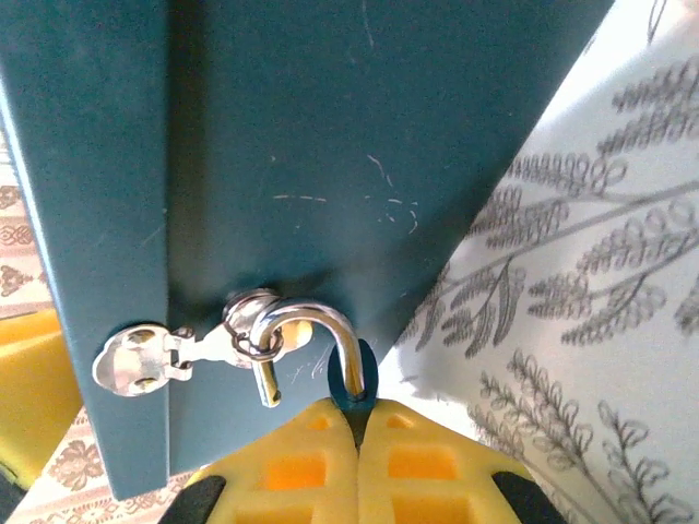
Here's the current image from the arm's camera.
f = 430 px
(1) Which one is more distant from the lens: the spot at (542, 40) or the spot at (23, 467)? Format: JSON
Solution: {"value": "spot at (23, 467)"}
(2) What's the camera-distance offset of the spot at (201, 371) beyond the spot at (184, 163) (centimeters)? No need to be exact. Format: JSON
Solution: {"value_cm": 4}
(3) Tell me: the spot at (458, 372) or the spot at (607, 85), which is nearer the camera? Format: JSON
Solution: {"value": "spot at (607, 85)"}
(4) Please tell me the depth of the spot at (591, 88) as seen from the camera. Give it in centimeters. No need to be exact. Format: JSON
Solution: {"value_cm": 6}
